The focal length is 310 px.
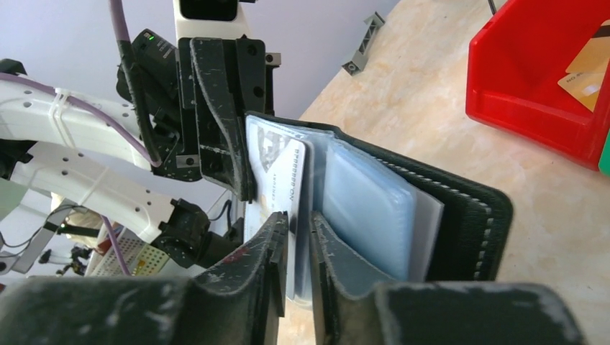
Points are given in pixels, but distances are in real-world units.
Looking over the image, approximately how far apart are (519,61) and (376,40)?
1.279 feet

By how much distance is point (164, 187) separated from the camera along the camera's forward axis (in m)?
0.812

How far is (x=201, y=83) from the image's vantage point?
0.209 metres

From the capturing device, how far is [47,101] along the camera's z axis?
336 millimetres

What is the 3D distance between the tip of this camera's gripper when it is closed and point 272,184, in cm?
2.3

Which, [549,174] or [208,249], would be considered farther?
[208,249]

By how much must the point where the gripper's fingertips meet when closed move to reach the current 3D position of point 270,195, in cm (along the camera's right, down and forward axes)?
(-1.4, -0.9, 1.5)

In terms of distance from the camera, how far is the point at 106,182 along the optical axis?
44.0 centimetres

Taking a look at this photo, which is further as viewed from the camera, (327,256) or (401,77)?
(401,77)

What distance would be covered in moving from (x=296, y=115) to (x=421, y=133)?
0.435 metres

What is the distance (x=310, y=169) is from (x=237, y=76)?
0.377 feet

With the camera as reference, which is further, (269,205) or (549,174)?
(549,174)

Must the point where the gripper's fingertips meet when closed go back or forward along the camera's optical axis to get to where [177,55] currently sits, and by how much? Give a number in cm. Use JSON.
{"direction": "forward", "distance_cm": 7.6}

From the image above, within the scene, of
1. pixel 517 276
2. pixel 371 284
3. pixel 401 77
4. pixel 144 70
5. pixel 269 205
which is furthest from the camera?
pixel 401 77

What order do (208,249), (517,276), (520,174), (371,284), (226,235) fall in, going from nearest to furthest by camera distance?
(371,284), (517,276), (520,174), (208,249), (226,235)

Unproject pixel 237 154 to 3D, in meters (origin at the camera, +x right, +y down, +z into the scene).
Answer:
(-0.040, -0.012, 0.183)

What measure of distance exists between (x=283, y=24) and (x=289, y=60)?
7.4 centimetres

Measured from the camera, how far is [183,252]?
491mm

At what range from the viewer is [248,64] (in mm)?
220

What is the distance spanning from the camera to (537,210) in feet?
0.730

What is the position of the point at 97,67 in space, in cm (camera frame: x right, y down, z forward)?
(-43.6, -22.5, 64.5)

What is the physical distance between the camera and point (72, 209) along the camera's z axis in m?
0.770

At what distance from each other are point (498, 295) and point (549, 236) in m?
0.230

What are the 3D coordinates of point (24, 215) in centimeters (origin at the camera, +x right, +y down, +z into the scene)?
(-254.8, 37.0, 279.2)

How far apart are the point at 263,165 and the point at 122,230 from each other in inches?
32.66

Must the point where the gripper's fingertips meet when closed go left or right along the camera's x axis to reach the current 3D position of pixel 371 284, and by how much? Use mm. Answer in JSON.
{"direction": "right", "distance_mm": 19}

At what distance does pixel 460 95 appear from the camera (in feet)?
1.136
